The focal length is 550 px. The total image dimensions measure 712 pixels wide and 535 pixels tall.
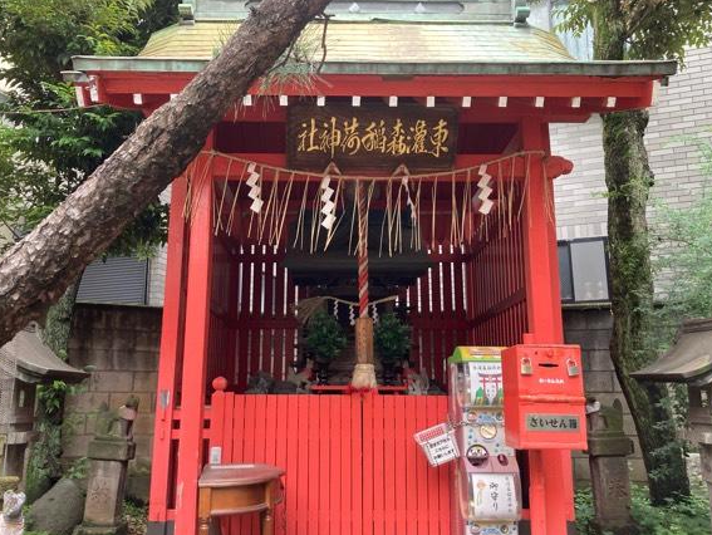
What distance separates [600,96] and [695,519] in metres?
4.23

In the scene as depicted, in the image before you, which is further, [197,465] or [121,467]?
[121,467]

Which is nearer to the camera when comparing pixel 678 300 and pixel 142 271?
pixel 678 300

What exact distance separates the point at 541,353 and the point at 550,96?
231cm

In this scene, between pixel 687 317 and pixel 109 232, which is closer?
pixel 109 232

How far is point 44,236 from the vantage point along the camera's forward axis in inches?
92.8

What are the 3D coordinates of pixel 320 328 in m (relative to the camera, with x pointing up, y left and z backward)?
(-0.73, 0.42, -6.67)

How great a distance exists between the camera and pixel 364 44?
5645mm

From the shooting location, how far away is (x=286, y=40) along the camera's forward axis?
9.46ft

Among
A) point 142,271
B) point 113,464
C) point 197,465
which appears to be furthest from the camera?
point 142,271

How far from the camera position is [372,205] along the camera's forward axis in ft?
24.3

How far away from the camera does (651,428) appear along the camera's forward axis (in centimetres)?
639

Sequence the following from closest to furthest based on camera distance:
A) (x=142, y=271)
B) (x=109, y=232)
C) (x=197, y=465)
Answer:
(x=109, y=232) → (x=197, y=465) → (x=142, y=271)

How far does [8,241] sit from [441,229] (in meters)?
7.09

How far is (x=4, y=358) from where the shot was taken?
15.6 ft

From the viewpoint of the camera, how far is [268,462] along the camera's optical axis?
5019 millimetres

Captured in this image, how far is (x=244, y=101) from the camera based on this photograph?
4892 mm

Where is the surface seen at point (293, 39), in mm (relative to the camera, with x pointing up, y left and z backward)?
(1210, 334, -2965)

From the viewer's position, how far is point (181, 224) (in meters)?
5.23

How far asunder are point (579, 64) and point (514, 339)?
2801 mm

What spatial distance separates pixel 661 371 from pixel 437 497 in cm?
223

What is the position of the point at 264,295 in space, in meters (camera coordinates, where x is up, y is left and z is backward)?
(-0.41, 1.32, -7.94)

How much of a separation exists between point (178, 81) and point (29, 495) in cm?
529
